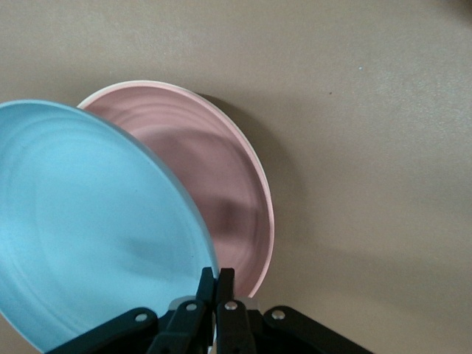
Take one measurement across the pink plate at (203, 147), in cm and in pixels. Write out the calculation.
Physical span ≈ 14.8 cm
Opposite edges: (128, 82), (271, 252)
Span in pixels = √((271 - 128)² + (252 - 82)²) = 222 px
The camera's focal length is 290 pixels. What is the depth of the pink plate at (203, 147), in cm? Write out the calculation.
Distance from the camera = focal length · physical span / span in pixels = 290 · 14.8 / 222 = 19.3 cm
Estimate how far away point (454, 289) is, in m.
0.200
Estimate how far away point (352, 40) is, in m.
0.181
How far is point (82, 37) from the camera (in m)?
0.223
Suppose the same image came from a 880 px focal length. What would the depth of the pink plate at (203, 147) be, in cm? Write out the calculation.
Distance from the camera = focal length · physical span / span in pixels = 880 · 14.8 / 222 = 58.7 cm
